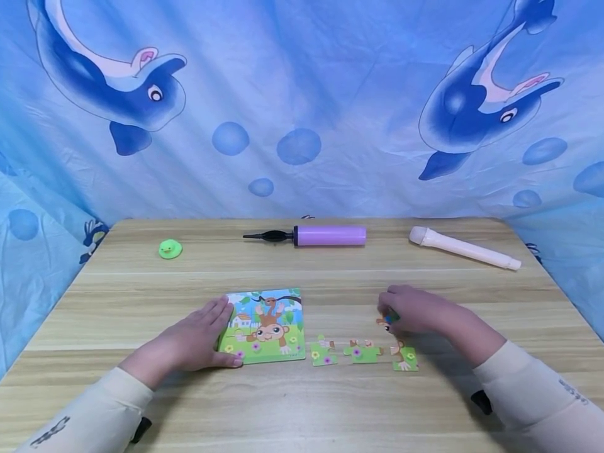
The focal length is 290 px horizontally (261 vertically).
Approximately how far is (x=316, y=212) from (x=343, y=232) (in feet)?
0.40

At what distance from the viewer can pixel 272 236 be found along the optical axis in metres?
0.68

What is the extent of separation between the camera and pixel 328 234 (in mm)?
657

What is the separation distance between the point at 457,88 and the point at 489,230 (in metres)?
0.43

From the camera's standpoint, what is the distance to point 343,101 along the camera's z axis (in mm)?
485

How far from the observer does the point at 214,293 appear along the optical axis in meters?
0.59

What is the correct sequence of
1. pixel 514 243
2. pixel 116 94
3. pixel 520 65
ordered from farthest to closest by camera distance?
1. pixel 514 243
2. pixel 116 94
3. pixel 520 65

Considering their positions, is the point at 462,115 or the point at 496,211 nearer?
the point at 462,115

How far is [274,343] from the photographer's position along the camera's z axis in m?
0.51

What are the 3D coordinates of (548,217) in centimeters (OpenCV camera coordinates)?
(53.1, -2.2, 61.1)

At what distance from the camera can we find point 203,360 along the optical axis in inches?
17.06

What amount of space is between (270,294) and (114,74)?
484 mm

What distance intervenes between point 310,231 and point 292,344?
10.34 inches

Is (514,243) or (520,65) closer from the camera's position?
(520,65)

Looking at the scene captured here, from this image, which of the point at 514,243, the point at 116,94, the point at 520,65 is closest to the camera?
the point at 520,65

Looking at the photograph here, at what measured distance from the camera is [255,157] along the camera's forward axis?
602 millimetres

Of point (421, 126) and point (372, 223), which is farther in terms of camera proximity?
point (372, 223)

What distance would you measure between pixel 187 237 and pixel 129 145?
0.25m

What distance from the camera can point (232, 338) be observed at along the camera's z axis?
1.692 ft

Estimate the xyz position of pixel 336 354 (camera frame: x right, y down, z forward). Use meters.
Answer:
(0.059, 0.241, 0.493)

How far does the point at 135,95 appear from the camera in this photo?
494 mm

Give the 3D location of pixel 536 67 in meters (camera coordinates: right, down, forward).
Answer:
(0.367, -0.277, 0.444)

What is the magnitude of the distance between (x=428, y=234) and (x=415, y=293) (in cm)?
23.6
